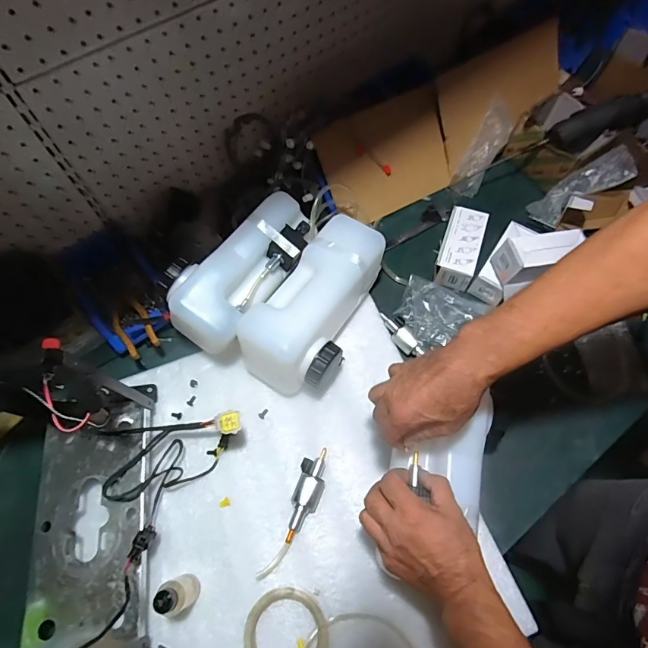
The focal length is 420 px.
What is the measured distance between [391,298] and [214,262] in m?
0.295

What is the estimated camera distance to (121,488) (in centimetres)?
54.5

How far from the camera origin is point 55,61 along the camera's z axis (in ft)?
1.582

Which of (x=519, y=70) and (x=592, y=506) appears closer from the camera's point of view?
(x=592, y=506)

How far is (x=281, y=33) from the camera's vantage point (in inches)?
25.34

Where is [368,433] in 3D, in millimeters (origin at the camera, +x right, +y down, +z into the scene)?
(65, 160, 618)

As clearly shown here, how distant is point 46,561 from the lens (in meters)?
0.509

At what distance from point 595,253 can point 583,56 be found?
2.877ft

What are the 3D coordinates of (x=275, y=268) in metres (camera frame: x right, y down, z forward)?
(-0.072, -0.083, 0.628)

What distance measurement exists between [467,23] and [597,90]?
300 millimetres

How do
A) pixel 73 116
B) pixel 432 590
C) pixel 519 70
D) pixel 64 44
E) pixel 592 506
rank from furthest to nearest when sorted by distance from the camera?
pixel 519 70, pixel 592 506, pixel 73 116, pixel 64 44, pixel 432 590

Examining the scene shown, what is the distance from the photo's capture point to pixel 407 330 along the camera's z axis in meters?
0.660

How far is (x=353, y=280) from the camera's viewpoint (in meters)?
0.599

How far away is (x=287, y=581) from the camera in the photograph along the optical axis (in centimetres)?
54.5

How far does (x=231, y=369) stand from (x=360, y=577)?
0.336m

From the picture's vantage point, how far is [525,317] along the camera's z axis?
37.2 centimetres

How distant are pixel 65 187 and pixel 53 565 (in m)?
0.493

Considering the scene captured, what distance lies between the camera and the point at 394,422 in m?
0.438

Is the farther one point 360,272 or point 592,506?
point 592,506

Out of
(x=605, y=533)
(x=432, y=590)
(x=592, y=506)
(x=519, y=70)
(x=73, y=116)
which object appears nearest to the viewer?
(x=432, y=590)

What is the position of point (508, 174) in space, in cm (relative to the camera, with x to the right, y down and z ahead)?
(35.8, -29.0, 82.5)

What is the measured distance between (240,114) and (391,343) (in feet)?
1.477

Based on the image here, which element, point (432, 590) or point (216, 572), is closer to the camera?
point (432, 590)
